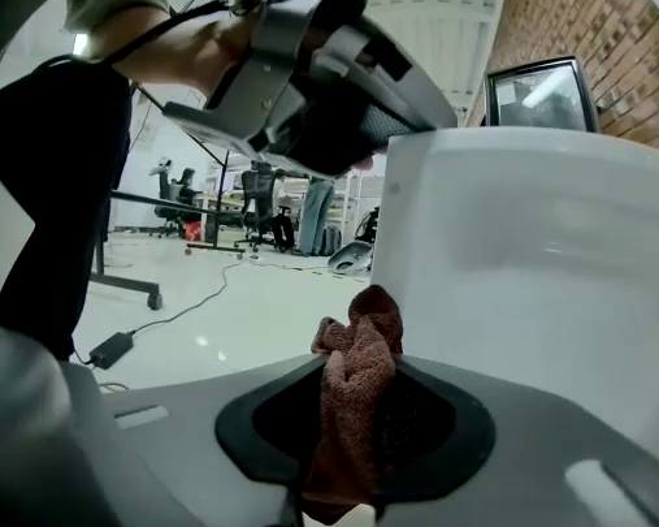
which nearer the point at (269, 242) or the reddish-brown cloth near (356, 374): the reddish-brown cloth near (356, 374)
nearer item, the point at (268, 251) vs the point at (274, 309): the point at (274, 309)
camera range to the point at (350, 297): 1.08 meters
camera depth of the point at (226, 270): 1.34 meters
